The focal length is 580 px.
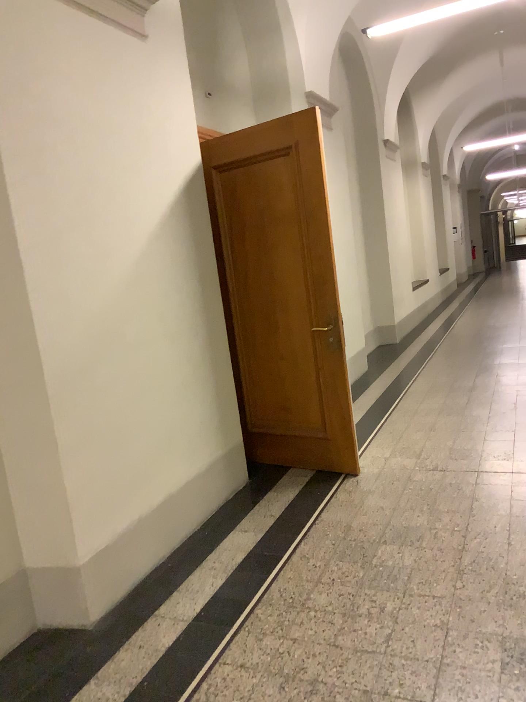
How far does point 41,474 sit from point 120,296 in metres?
0.93

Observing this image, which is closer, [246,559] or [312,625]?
[312,625]

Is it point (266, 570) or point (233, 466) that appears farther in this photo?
point (233, 466)

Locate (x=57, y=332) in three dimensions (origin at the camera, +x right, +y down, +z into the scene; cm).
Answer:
(-87, -5, 249)

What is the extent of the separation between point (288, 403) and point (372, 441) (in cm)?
82

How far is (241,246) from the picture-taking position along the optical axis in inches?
162

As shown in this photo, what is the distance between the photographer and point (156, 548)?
3043mm

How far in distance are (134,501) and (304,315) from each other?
166cm

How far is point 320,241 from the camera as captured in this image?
3.75m

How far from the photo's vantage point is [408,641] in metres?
2.19

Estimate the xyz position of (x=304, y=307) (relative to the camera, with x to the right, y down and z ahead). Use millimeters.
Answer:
(282, -241, 3885)

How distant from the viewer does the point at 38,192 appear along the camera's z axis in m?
2.44

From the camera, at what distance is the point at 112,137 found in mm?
2920

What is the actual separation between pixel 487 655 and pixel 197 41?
4.10m

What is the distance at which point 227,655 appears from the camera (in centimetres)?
225

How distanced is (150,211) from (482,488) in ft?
8.09

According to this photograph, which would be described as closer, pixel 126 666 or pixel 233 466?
pixel 126 666

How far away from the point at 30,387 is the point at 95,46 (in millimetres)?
1681

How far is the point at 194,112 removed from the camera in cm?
377

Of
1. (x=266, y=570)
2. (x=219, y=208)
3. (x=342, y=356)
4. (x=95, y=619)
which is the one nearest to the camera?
(x=95, y=619)

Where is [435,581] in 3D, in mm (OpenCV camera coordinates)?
(759, 1038, 2545)

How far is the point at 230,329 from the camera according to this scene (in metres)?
4.25

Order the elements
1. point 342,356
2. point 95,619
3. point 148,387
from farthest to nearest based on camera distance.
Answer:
point 342,356, point 148,387, point 95,619
